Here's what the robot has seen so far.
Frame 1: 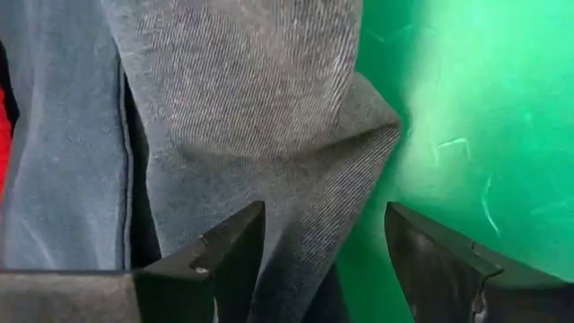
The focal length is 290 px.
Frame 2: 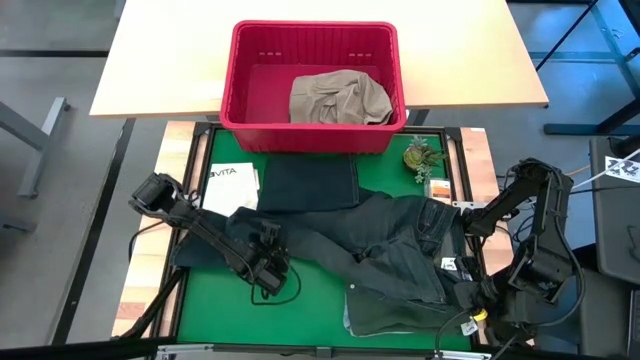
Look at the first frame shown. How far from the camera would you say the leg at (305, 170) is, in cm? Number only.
11.5
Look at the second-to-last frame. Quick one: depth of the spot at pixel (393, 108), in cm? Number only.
11.0
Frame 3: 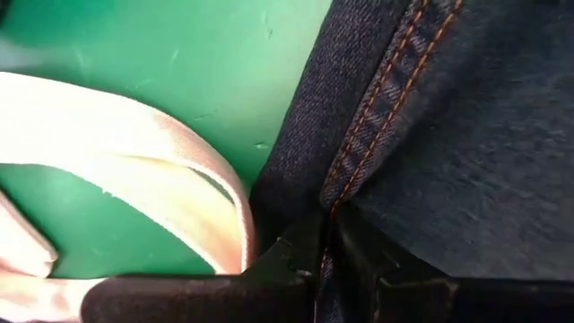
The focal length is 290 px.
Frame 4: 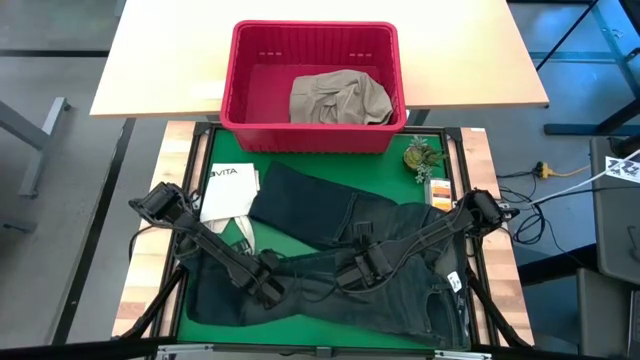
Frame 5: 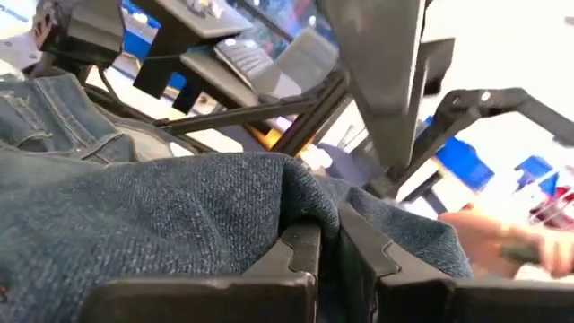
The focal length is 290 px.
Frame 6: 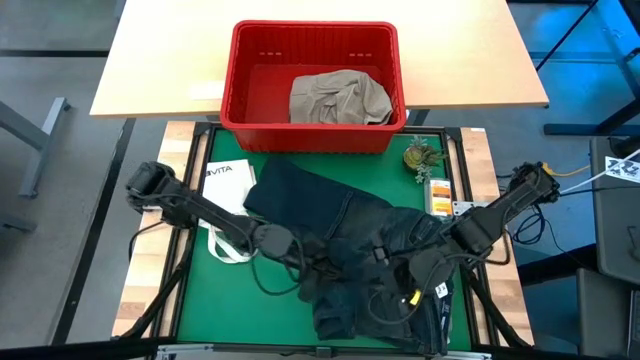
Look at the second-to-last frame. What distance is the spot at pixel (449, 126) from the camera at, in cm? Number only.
72.7
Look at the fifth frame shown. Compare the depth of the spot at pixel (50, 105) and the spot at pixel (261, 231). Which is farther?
spot at pixel (50, 105)
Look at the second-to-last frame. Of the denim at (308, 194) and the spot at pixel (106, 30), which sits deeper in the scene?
spot at pixel (106, 30)
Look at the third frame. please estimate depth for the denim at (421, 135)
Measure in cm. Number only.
9.2
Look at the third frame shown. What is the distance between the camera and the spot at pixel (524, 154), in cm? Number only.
8.6
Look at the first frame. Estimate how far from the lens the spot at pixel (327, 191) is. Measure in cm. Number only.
10.9
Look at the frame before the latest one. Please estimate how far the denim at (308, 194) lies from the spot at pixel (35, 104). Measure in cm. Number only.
37.6
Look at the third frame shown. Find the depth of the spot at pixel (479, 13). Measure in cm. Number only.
7.5
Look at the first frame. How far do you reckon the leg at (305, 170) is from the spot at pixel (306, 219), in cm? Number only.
1.9
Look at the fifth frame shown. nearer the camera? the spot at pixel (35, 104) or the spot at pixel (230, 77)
spot at pixel (35, 104)
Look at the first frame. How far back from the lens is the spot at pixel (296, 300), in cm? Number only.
11.4
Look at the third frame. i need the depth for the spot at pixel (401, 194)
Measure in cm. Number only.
9.8
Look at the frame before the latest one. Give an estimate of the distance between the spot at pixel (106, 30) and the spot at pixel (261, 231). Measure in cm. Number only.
42.8
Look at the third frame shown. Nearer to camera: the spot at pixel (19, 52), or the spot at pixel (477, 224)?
spot at pixel (477, 224)
